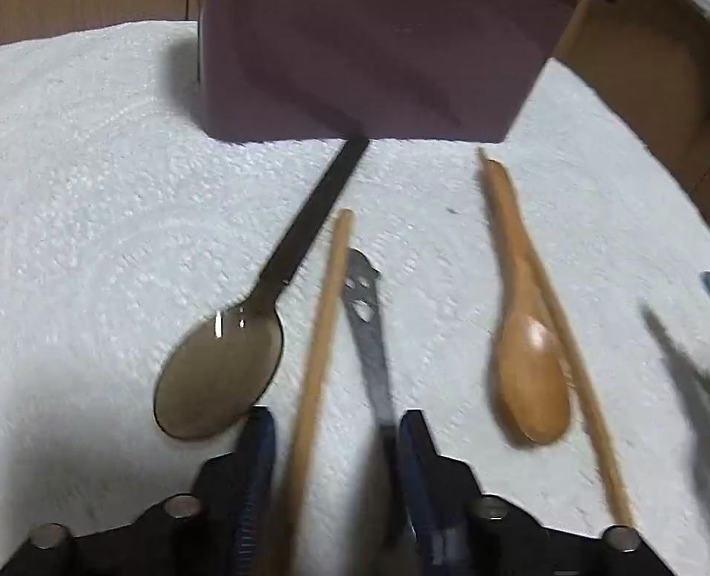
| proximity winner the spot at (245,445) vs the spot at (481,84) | the spot at (245,445) |
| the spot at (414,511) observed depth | 89 mm |
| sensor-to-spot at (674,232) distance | 251 mm |
